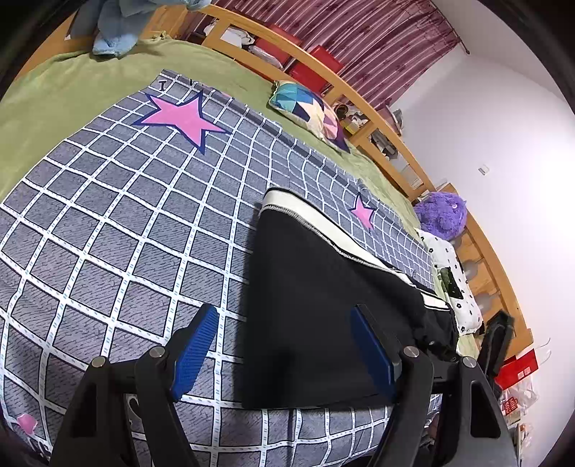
How far does the camera sit from the patterned pillow at [308, 111]? Measure in centimetres.
The depth is 66.7 cm.

How far does the camera sit from the white spotted cloth at [452, 283]? Measure in centimetres.
The depth is 87.7 cm.

How far does the camera sit from the checked bedspread at [125, 223]? Measure in centimetres.
The depth is 15.9 cm.

How far does the camera sit from the purple plush toy at [442, 215]? Measure in centimetres.
The depth is 117.2 cm.

How far does the camera sit from the wooden bed rail at [377, 119]? Measure in centimetres.
The depth is 95.2 cm.

How far does the camera sit from the surface at [150, 121]? Measure in centimetres.
The depth is 24.2 cm.

Which one is less deep in the scene, the surface at [129, 218] or the surface at [444, 195]?
I'd say the surface at [129, 218].

closer to camera: the surface at [316, 156] or the surface at [127, 194]?
The closer one is the surface at [127, 194].

